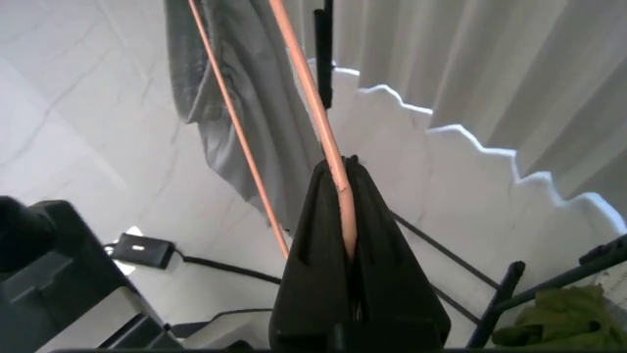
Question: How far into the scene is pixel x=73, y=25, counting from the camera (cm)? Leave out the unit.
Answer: 204.6

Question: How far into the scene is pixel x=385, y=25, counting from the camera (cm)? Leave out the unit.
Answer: 134.8

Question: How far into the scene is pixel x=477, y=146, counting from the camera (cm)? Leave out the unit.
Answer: 138.2

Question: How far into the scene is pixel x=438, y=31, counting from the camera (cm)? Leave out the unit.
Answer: 119.9

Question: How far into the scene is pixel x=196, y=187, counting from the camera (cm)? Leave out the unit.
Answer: 134.6

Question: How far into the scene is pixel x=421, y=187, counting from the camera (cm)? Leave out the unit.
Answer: 129.2

